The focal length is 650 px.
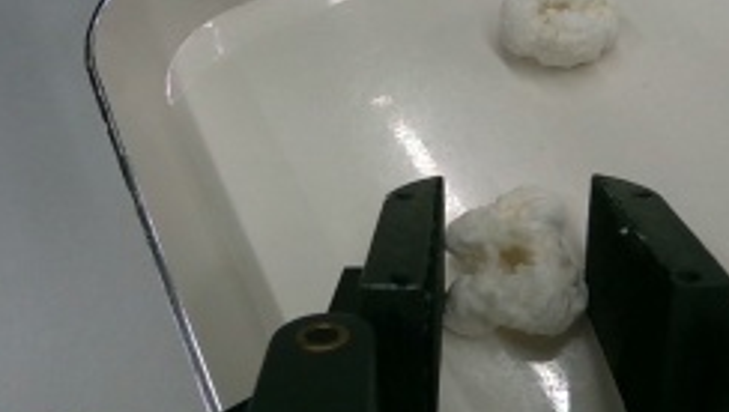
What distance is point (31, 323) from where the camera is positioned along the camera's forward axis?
12.6 cm

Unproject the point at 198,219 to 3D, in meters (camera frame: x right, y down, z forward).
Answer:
(-0.030, 0.002, 0.127)

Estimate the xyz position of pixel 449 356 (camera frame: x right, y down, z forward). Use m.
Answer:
(0.014, 0.025, 0.106)

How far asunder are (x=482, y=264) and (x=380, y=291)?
0.024 m

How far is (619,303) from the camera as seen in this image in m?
0.078

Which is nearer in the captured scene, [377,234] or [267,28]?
[377,234]

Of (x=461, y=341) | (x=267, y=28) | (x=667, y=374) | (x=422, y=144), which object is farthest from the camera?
(x=267, y=28)

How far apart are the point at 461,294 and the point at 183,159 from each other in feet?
0.227

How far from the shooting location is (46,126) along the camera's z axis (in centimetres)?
15.0

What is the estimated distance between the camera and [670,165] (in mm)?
116

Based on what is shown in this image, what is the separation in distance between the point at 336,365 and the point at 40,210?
0.324ft

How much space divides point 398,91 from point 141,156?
5.1 centimetres

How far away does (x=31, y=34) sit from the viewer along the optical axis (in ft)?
0.544

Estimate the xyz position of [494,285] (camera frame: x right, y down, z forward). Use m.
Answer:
(0.018, 0.011, 0.088)

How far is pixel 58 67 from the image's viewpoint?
0.522 feet

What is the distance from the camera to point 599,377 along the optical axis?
0.100 meters

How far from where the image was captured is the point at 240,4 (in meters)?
0.157

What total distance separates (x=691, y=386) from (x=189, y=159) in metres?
0.103

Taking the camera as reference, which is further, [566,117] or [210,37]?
[210,37]

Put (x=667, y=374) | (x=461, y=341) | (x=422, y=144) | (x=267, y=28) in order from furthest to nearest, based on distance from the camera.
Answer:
1. (x=267, y=28)
2. (x=422, y=144)
3. (x=461, y=341)
4. (x=667, y=374)

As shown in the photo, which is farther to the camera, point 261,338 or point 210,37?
point 210,37

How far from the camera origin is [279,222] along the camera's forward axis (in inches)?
4.94

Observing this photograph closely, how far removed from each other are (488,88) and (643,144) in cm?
3.4
